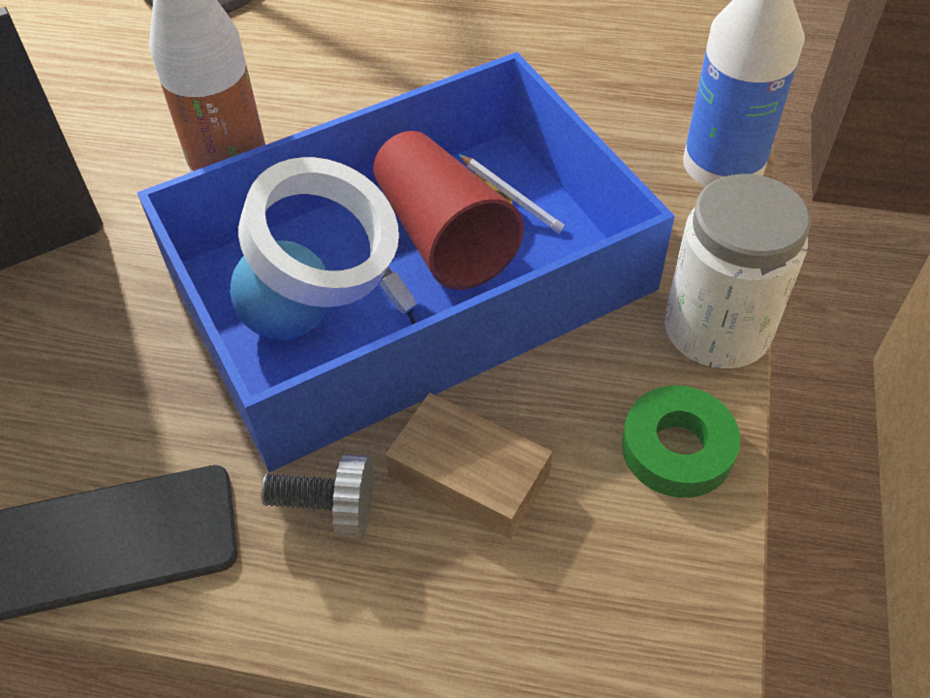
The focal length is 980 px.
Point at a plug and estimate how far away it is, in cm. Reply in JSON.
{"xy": [397, 292], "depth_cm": 66.9}
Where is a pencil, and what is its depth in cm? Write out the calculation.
Pixel: (513, 194)
Edge pixels: (460, 156), (562, 230)
Apparent size = sqrt((562 - 460)**2 + (230 - 156)**2) = 126 px
Physical size ~ 9.3 cm
Distance from the camera = focal length * physical size / apparent size = 980 * 9.3 / 126 = 72.3 cm
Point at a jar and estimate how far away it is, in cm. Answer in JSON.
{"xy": [736, 269], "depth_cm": 57.7}
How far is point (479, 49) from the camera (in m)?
0.866
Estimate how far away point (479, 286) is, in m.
0.699
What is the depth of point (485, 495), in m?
0.572
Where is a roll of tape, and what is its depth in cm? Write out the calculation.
Pixel: (297, 273)
Edge pixels: (245, 202), (389, 262)
Apparent size = sqrt((389 - 245)**2 + (262 - 202)**2) = 156 px
Physical size ~ 9.8 cm
Distance from the camera = focal length * physical size / apparent size = 980 * 9.8 / 156 = 61.6 cm
